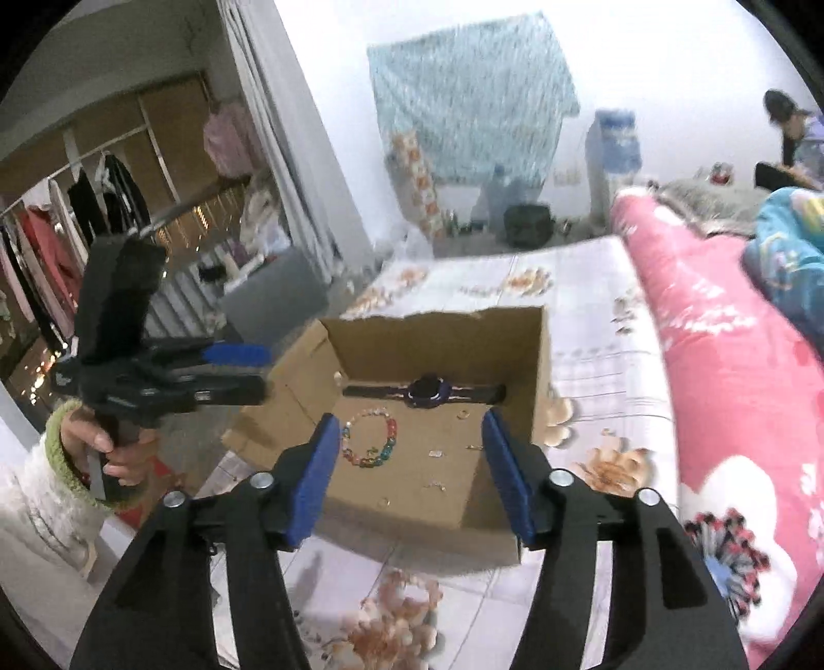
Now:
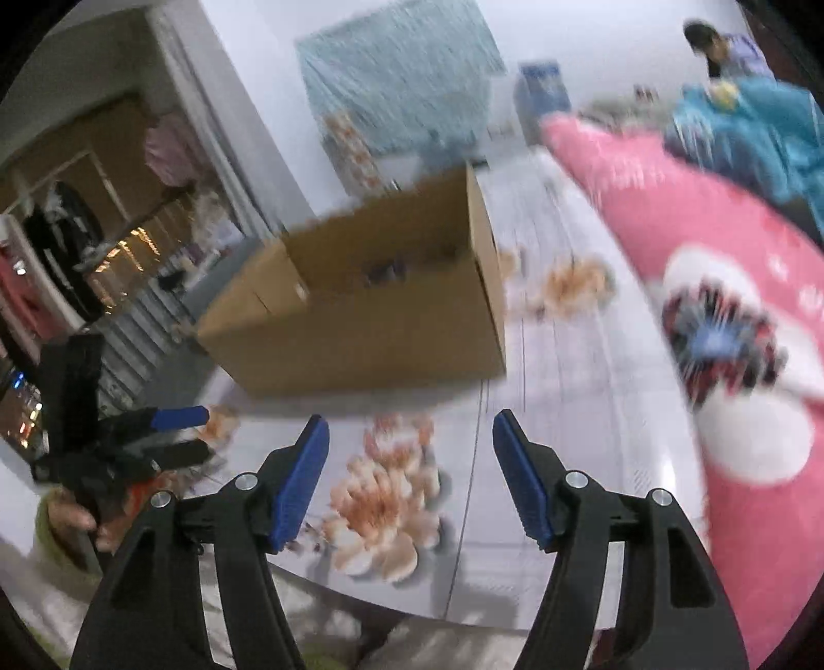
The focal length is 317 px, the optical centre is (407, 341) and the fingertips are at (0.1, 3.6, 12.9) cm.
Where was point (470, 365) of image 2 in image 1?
[490, 548]
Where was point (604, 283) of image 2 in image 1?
[645, 482]
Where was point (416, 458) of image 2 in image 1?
[421, 616]
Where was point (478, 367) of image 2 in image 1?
[496, 553]
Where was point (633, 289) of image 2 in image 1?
[668, 493]
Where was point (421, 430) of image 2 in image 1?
[431, 595]
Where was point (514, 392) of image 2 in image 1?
[522, 583]
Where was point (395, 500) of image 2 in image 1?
[396, 643]
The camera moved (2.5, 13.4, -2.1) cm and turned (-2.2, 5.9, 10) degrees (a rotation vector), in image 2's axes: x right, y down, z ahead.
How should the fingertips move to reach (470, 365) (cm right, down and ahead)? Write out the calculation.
Match in image 1: (490, 548)
Lens distortion: too large to triangulate
Depth ≈ 24.2 cm
Right of the camera = (x − centre x) × depth / focal length = (470 − 407) × 24.2 / 317 = 4.8 cm
Down from the camera = (y − centre y) × depth / focal length = (365 − 341) × 24.2 / 317 = 1.8 cm
Offset = (right, down, depth) − fingertips = (4.8, 1.8, 24.2) − (0.1, 3.6, 12.9) = (4.7, -1.8, 11.3) cm
If I closed now, would that point be between the fingertips? no
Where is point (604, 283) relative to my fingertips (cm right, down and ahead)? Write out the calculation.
Match in image 1: (645, 482)
Lens distortion: too large to triangulate
Depth ≈ 24.6 cm
Right of the camera ≈ 17.9 cm
Down from the camera ≈ -5.2 cm
Offset = (right, down, depth) − fingertips = (17.9, -5.2, 24.6) − (0.1, 3.6, 12.9) = (17.8, -8.8, 11.7) cm
If I closed now, would that point be between the fingertips? no
